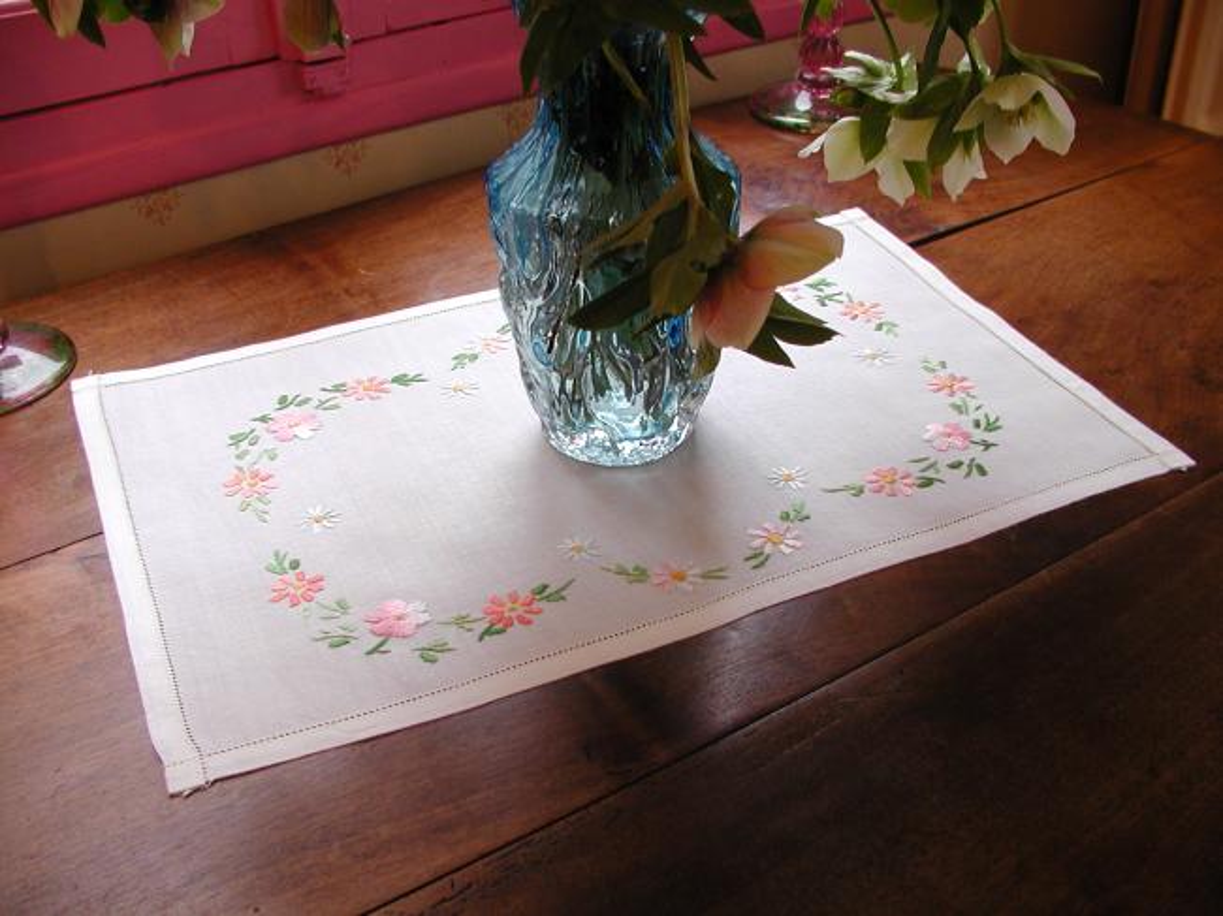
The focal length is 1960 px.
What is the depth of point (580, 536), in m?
0.953
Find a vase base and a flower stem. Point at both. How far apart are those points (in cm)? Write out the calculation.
Vase base: at (618, 446), depth ≈ 99.6 cm
Flower stem: at (683, 126), depth ≈ 77.8 cm
Offset across the image ≈ 12.8 cm
Depth offset = 99.6 - 77.8 = 21.8 cm
Total distance = sqrt(offset across the image^2 + depth offset^2) = sqrt(12.8^2 + 21.8^2) = 25.3 cm
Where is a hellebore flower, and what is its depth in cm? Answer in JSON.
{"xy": [761, 275], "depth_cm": 74.5}
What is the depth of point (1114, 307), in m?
1.137
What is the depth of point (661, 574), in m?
0.929
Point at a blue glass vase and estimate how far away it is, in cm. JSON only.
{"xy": [550, 275], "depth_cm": 93.4}
